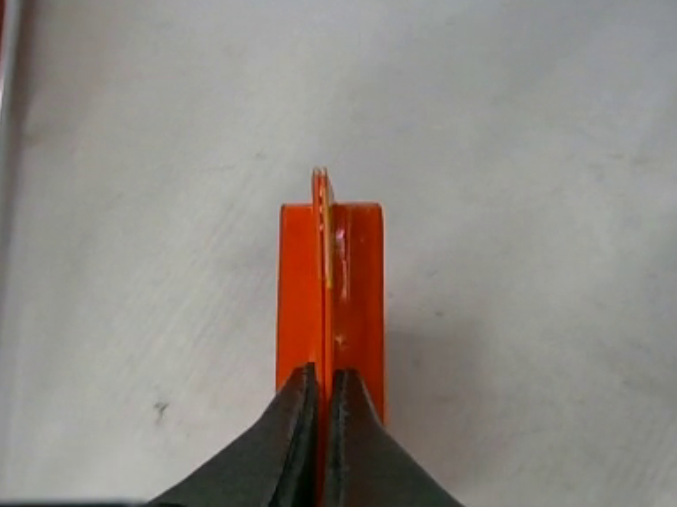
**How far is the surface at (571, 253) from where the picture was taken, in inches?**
~12.4 inches

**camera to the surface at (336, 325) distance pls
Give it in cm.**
~15.7 centimetres

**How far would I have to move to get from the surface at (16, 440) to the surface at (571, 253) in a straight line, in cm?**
~29.6 centimetres

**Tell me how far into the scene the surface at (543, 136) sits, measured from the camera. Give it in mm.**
~329 millimetres

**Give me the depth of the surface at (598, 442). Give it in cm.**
~29.8 centimetres

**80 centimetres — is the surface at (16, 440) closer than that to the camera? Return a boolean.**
True

